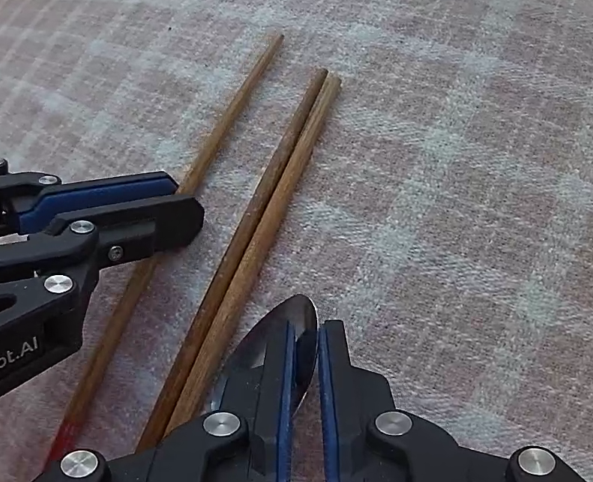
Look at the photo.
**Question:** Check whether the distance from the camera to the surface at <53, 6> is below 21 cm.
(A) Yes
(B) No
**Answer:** B

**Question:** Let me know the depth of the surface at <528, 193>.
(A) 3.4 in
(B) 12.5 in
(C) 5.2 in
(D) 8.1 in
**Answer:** C

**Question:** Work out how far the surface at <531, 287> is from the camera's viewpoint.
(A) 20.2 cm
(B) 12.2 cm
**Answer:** B

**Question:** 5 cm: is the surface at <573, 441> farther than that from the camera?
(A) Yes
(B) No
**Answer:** A

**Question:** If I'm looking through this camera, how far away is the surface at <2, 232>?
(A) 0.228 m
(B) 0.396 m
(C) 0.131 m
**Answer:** C

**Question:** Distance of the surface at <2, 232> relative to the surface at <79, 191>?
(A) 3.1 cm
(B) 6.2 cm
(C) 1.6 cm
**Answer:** A

